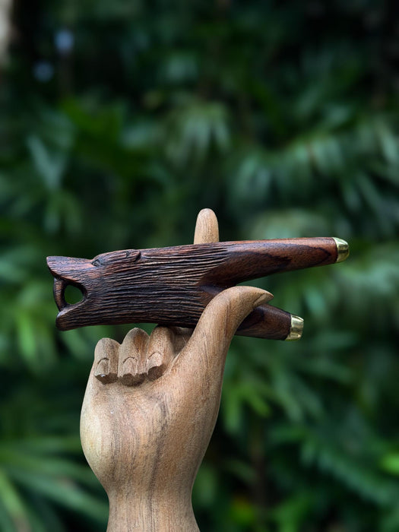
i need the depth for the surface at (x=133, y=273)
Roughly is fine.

~11 inches

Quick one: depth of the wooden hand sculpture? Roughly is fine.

~11 inches

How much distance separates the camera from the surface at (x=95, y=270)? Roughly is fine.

~11 inches

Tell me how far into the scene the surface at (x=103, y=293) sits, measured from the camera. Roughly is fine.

~11 inches

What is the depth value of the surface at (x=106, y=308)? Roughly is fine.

~11 inches

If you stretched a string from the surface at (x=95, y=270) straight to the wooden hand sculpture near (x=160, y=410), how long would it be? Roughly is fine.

~2 inches

